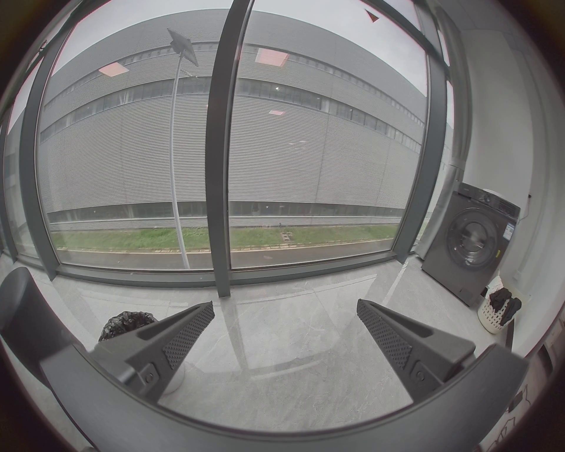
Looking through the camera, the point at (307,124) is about 24.6 inches away.
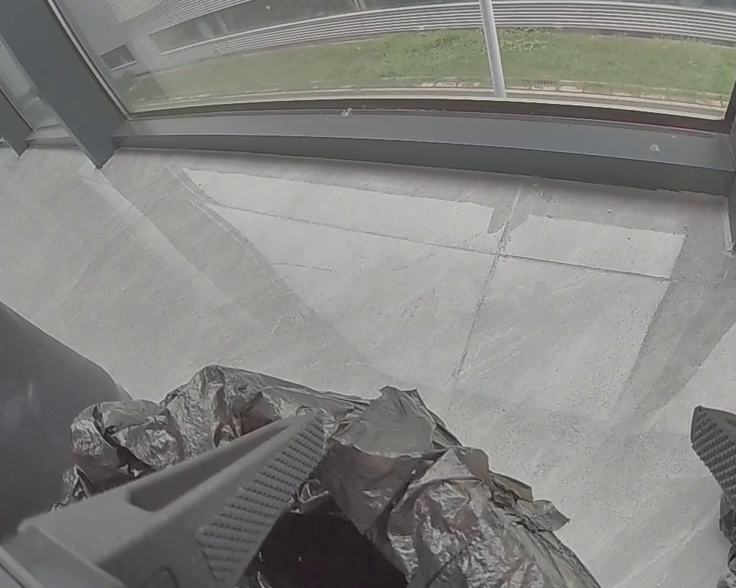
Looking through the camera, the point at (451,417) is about 14.1 inches away.
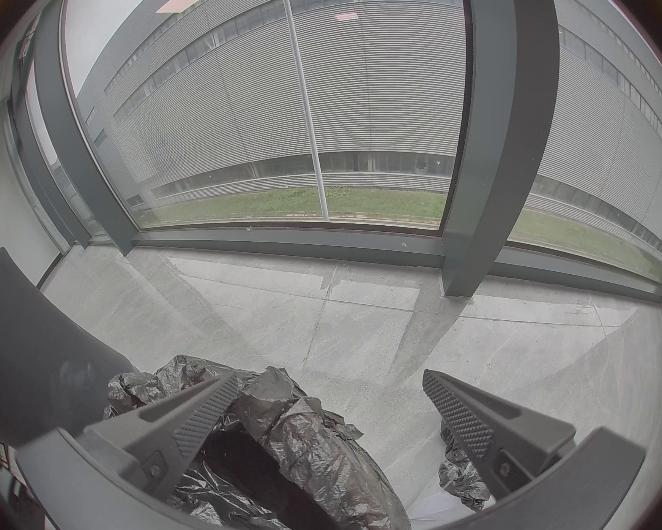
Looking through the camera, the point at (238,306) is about 17.9 inches away.
